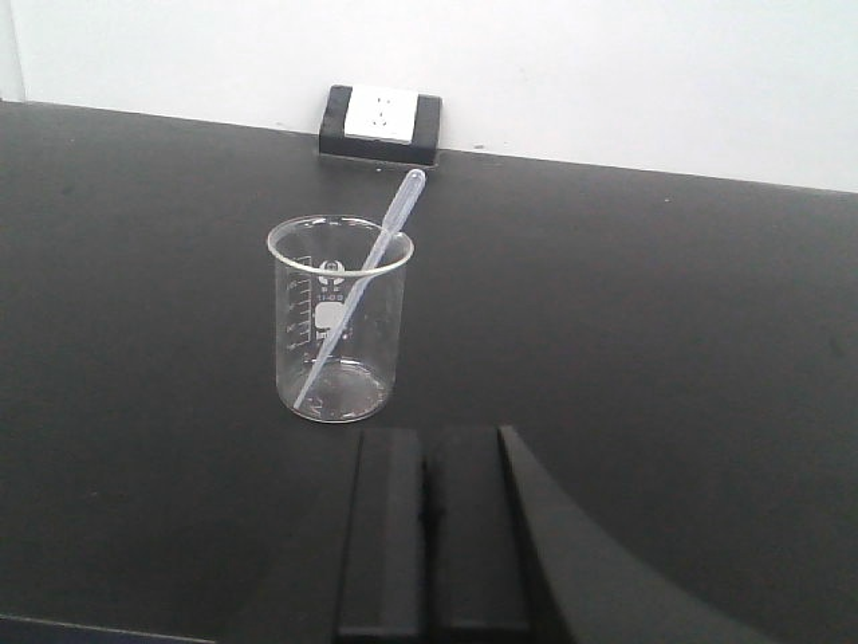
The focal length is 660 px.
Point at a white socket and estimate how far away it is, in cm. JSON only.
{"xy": [382, 120], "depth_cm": 83.4}
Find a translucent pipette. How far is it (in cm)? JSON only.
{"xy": [398, 207], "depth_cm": 37.7}
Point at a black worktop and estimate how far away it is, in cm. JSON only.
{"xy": [644, 337], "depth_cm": 48.9}
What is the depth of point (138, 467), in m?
0.323
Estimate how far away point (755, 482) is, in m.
0.359
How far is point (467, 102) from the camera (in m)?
0.874
